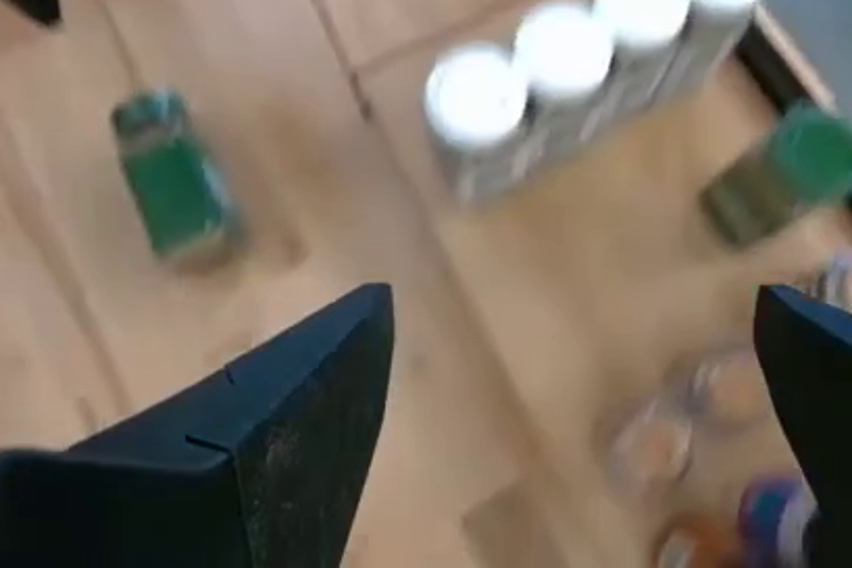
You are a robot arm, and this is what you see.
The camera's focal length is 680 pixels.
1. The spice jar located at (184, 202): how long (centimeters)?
11.0 cm
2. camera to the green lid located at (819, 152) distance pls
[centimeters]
29.5 cm
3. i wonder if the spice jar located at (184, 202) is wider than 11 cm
no
